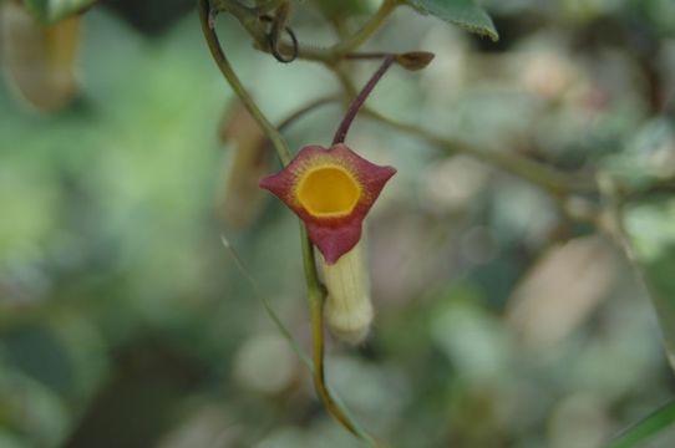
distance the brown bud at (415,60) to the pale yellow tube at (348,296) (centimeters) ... 4.0
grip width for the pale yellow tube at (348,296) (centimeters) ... 0.7
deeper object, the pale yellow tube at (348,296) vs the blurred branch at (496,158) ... blurred branch
